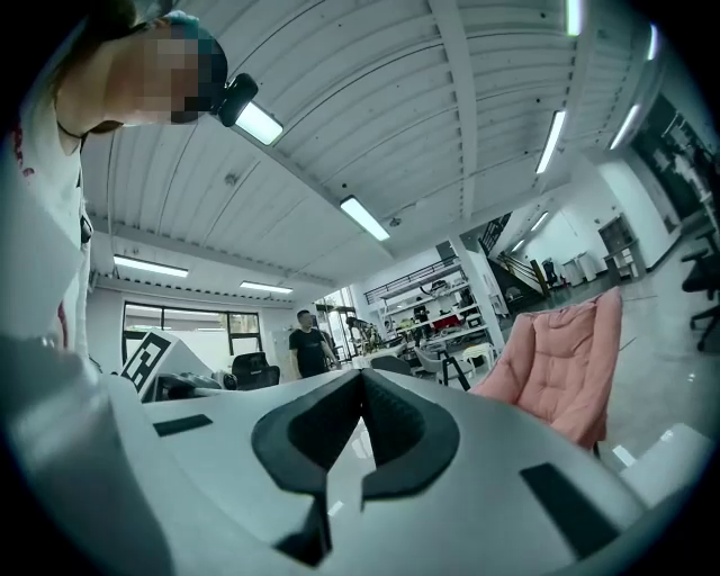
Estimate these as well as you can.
Q: Can you tell how far pixel (x=402, y=131) is from the camera?
(A) 1.46 m (B) 0.52 m (C) 0.87 m
A: (A)
Q: Can you tell how far pixel (x=350, y=152) is from the camera?
(A) 1.62 m (B) 0.96 m
A: (A)
Q: Can you tell how far pixel (x=497, y=347) is from the camera?
(A) 2.64 m (B) 1.50 m
A: (A)
Q: Can you tell how far pixel (x=322, y=313) is from the camera?
(A) 3.10 m (B) 11.27 m (C) 7.33 m (D) 4.76 m
A: (D)
Q: Can you tell how far pixel (x=386, y=300) is from the camera?
(A) 4.01 m (B) 1.06 m (C) 1.65 m (D) 2.57 m
A: (A)
